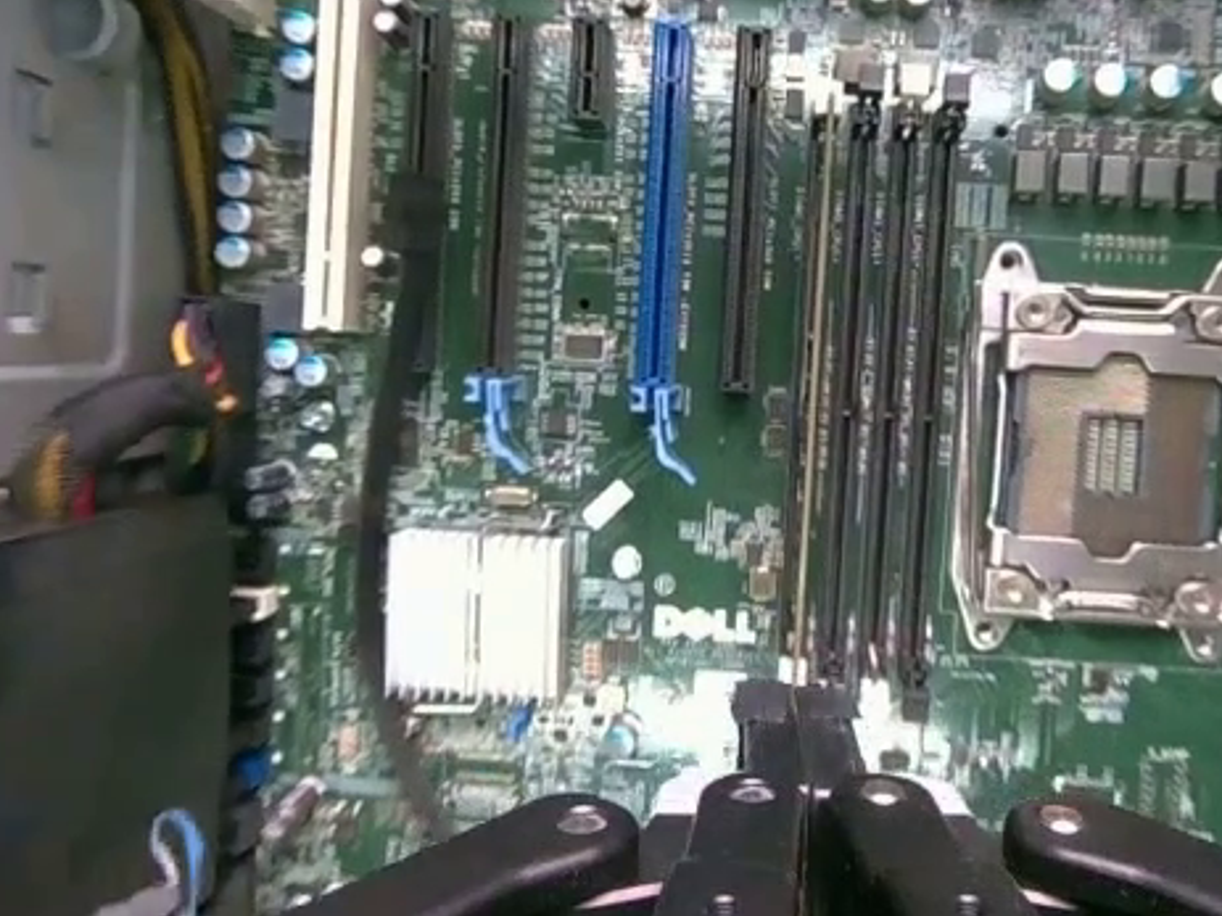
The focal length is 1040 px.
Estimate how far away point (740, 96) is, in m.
0.26
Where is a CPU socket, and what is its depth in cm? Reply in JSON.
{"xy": [1109, 428], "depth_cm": 26.2}
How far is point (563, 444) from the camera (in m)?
0.27
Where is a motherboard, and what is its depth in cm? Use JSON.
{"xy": [951, 323], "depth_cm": 26.4}
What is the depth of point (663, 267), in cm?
25.8
